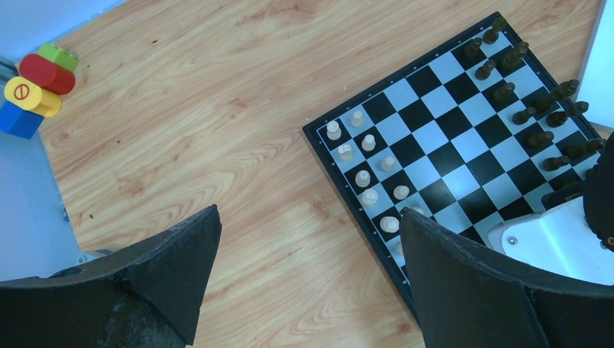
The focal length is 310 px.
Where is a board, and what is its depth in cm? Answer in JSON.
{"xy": [468, 168], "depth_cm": 36.2}
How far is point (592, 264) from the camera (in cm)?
21.0
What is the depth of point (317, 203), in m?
0.395
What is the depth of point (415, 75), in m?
0.386
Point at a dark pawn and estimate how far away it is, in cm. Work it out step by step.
Position in the image: (523, 115)
Edge pixels: (512, 121), (535, 110)
Span in the image = √((535 - 512)² + (121 - 110)²) = 25 px
Real span ≈ 2.8 cm
Distance from the camera = focal length × real span / span in the image = 310 × 2.8 / 25 = 34.7 cm
